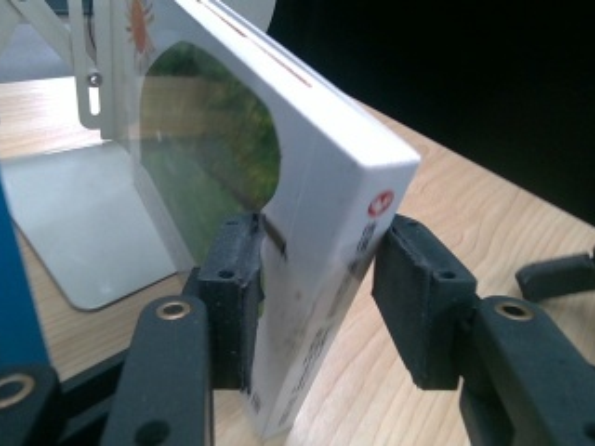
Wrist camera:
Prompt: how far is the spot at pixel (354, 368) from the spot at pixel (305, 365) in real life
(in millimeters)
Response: 81 mm

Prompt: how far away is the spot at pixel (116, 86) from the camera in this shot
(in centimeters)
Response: 26.1 cm

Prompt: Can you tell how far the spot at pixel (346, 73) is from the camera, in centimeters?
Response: 123.6 cm

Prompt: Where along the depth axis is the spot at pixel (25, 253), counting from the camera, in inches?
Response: 7.7 in

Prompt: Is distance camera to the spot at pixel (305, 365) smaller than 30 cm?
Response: yep

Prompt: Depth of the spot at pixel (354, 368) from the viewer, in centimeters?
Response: 19.2 cm

